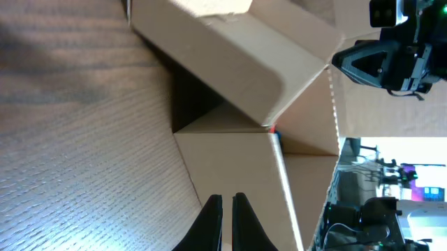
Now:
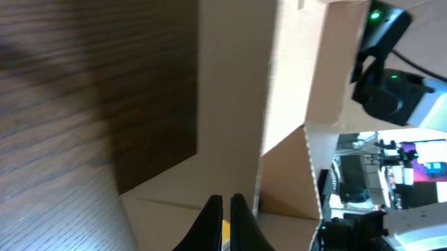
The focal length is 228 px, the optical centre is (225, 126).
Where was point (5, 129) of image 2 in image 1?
[118, 13]
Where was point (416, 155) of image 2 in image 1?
[415, 176]
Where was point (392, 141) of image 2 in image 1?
[393, 160]
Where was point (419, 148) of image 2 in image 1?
[418, 171]
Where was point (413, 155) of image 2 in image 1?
[413, 175]
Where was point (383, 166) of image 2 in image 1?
[382, 185]
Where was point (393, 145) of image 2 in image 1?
[394, 163]
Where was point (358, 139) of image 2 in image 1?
[359, 155]
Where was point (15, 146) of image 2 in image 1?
[122, 29]
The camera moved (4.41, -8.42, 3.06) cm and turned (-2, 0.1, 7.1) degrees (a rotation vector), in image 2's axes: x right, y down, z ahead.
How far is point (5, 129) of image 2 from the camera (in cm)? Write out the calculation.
Same point in image 1: (118, 13)
Lens distortion: small
Without the rotation = (118, 13) rotated by (2, -0.1, -7.1) degrees = (102, 17)
Shift in y = 17 − 129 = -112 px
Pixels from centre = 17 − 126 = -109 px
Depth = (focal length × move down − pixels from centre × move ahead) ÷ shift = (228 × (-8.42) − (-109) × 3.06) ÷ (-112) = (-1919.76 − (-333.54)) ÷ (-112) = -1586.22 ÷ (-112) = 14.2 cm
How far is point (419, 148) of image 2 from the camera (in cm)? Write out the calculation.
Same point in image 1: (418, 171)
Lens distortion: small
Without the rotation = (418, 171) rotated by (2, -0.1, -7.1) degrees = (420, 139)
Shift in y = 139 − 148 = -9 px, too small to triangulate
Depth by eye ≈ 206.2 cm
